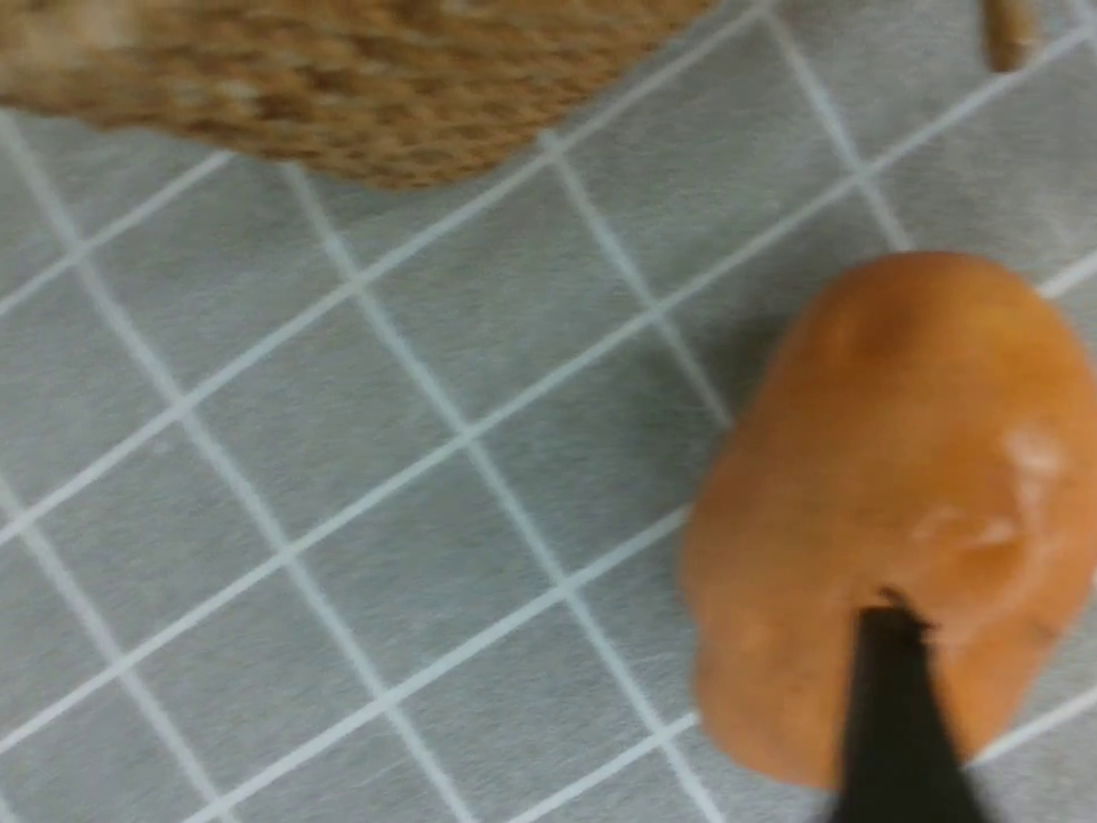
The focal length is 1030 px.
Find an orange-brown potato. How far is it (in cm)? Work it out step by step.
Location: (910, 476)
Edge pixels: (767, 774), (1033, 291)
Size in the image = sqrt((1033 - 767)**2 + (774 - 291)**2) = 551 px
Real size ~ 9.0 cm
Depth = focal length * real size / size in the image = 1030 * 9.0 / 551 = 16.8 cm
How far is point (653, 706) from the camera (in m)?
0.220
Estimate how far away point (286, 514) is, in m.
0.224
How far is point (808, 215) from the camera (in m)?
0.204
